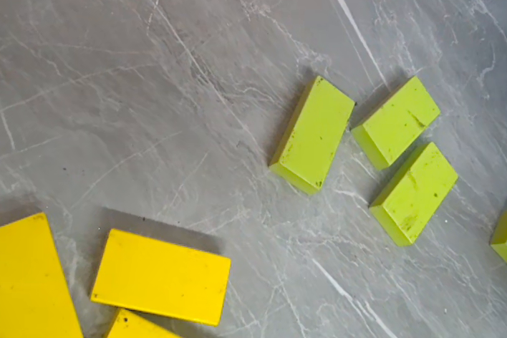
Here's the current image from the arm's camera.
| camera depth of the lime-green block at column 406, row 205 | 11 inches |
